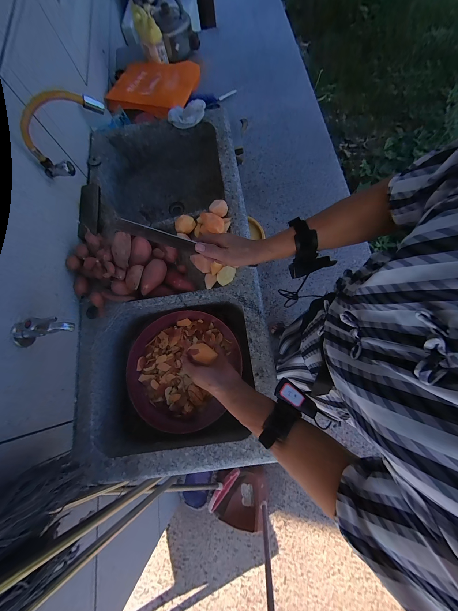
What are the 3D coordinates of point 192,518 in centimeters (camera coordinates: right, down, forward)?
(-19.2, 111.3, 115.0)

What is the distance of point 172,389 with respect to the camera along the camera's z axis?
71.6cm

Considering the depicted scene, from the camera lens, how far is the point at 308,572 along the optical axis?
3.393 feet

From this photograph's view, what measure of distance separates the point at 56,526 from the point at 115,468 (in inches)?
5.16

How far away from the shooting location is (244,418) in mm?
362

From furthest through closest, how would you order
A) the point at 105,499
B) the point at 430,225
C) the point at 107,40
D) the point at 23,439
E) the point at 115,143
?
the point at 107,40 → the point at 115,143 → the point at 105,499 → the point at 23,439 → the point at 430,225

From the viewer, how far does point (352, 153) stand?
1911 millimetres

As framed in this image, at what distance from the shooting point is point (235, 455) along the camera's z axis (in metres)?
0.527

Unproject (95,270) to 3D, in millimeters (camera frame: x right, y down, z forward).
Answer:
(-368, -96, 607)

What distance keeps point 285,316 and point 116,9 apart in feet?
7.551

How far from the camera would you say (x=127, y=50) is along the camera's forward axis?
1379mm

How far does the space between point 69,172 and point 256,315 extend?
0.647 m

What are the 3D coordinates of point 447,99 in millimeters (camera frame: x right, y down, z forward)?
(1669, -1571, 1679)

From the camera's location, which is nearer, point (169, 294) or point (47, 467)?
point (47, 467)

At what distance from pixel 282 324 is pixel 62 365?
1092 mm

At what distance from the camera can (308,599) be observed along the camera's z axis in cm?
101.3

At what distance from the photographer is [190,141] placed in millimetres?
913

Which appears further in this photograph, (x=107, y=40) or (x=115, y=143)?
(x=107, y=40)

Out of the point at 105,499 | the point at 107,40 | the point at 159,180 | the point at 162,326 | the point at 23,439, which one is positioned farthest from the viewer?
the point at 107,40

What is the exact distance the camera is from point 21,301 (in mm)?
496

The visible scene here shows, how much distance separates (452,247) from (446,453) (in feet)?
0.477

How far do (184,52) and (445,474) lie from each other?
5.859 feet

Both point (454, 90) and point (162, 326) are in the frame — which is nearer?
point (162, 326)
